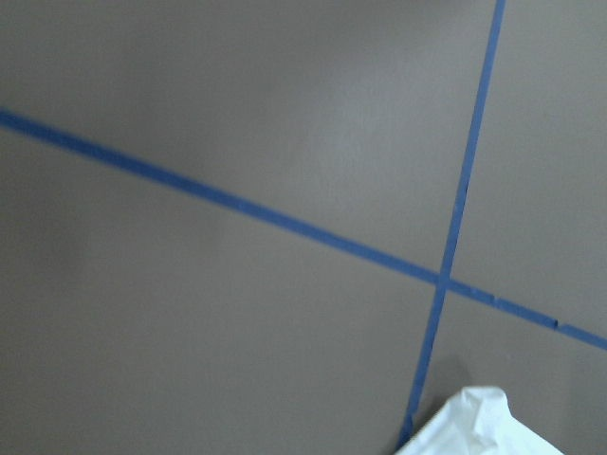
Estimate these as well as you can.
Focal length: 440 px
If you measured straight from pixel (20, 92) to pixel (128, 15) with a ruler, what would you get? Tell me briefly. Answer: Straight-line distance, pixel (20, 92) to pixel (128, 15): 81 millimeters.
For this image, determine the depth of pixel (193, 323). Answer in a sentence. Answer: Pixel (193, 323) is at a depth of 267 millimeters.
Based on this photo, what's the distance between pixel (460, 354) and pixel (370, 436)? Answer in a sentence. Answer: The estimated distance from pixel (370, 436) to pixel (460, 354) is 94 millimeters.
